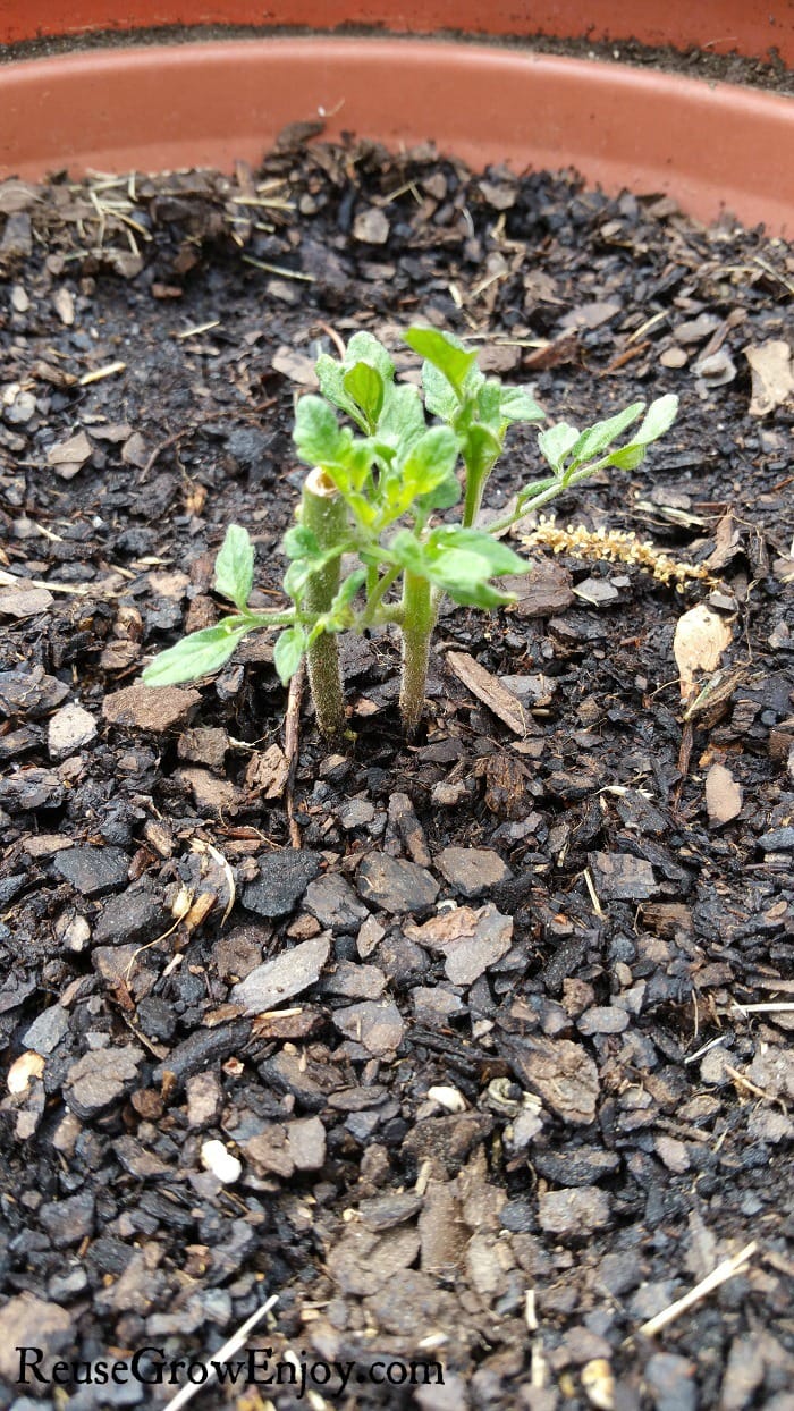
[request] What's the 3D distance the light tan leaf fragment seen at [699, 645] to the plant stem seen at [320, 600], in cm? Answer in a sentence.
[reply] The segment joining the light tan leaf fragment seen at [699, 645] and the plant stem seen at [320, 600] has a length of 9.4cm.
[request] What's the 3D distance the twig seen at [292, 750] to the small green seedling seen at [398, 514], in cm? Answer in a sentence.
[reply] The segment joining the twig seen at [292, 750] and the small green seedling seen at [398, 514] has a length of 6.9cm.
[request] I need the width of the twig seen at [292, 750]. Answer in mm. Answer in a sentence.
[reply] From the image, the width of the twig seen at [292, 750] is estimated at 3mm.
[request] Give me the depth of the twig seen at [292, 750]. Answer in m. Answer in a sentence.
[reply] The twig seen at [292, 750] appears at a camera distance of 0.278m.
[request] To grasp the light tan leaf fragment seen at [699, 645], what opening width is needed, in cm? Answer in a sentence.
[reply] Measured across, the light tan leaf fragment seen at [699, 645] comes to 1.1cm.
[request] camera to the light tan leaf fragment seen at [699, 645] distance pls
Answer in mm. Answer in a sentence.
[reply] The range from the camera to the light tan leaf fragment seen at [699, 645] is 299mm.
